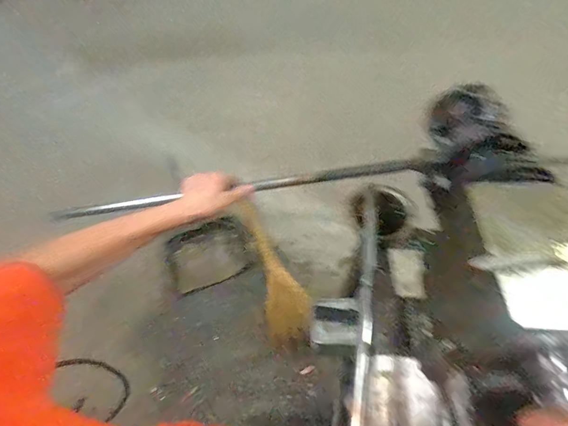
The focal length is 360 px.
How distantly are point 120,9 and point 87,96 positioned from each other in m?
0.18

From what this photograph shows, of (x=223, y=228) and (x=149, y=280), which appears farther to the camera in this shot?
(x=223, y=228)

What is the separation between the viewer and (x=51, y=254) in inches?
15.12

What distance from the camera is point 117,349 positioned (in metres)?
0.48

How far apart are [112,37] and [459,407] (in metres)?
0.65

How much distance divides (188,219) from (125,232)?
93 mm

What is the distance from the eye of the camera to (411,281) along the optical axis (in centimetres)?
68.3

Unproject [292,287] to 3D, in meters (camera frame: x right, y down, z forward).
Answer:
(0.015, 0.141, 0.685)

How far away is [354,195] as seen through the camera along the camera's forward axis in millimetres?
758

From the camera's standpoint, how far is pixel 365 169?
576mm

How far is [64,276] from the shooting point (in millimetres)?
400

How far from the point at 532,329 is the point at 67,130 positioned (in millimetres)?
691

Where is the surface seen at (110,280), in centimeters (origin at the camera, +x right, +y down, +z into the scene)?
(-22.6, 8.8, 45.7)

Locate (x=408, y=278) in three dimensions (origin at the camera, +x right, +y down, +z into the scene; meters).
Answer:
(0.233, 0.123, 0.689)

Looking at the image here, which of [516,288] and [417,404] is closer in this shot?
[516,288]

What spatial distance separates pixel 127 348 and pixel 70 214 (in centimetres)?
24.2

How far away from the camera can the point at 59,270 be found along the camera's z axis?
39.1cm

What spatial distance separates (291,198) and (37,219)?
1.546ft

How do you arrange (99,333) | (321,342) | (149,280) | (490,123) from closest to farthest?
(99,333) → (149,280) → (490,123) → (321,342)

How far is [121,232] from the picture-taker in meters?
0.45

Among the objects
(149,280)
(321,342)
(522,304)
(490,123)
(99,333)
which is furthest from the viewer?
(321,342)

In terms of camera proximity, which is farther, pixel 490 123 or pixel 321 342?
pixel 321 342

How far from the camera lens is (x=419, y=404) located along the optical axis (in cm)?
56.0
